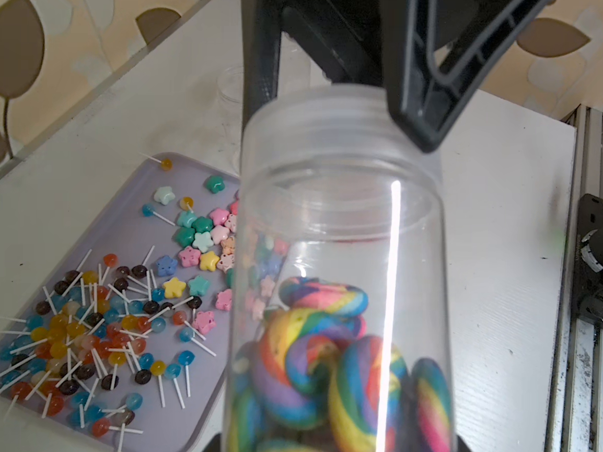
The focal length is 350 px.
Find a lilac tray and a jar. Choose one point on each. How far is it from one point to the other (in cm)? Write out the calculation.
Lilac tray: at (120, 232), depth ≈ 41.7 cm
Jar: at (340, 437), depth ≈ 7.1 cm
Gap across the image ≈ 26.5 cm
Depth gap = 41.7 - 7.1 = 34.6 cm
Straight-line distance = √(gap across the image² + depth gap²) = √(26.5² + 34.6²) = 43.6 cm
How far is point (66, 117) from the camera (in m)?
0.510
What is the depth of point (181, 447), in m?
0.327
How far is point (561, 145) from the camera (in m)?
0.579
